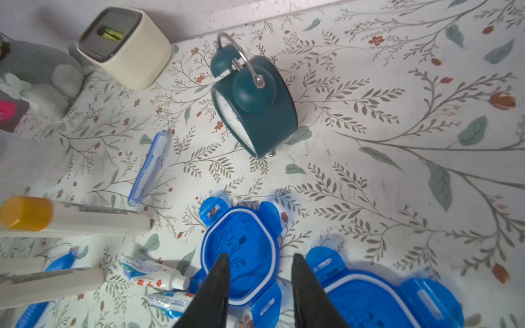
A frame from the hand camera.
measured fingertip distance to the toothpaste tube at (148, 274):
185mm
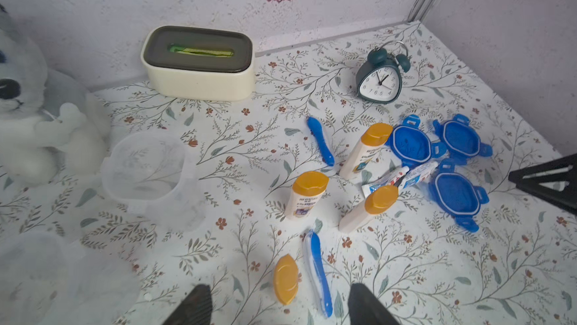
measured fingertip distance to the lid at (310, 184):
172mm
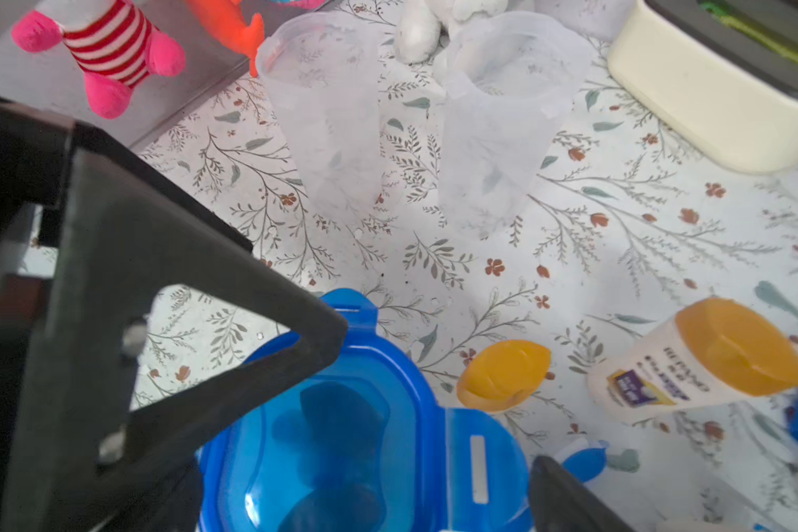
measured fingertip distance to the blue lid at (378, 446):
25mm
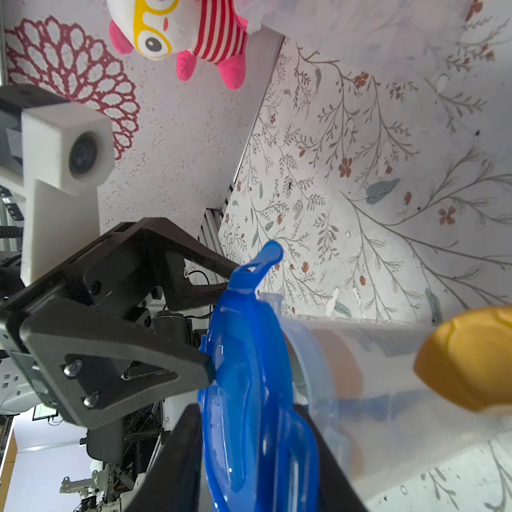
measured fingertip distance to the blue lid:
9mm
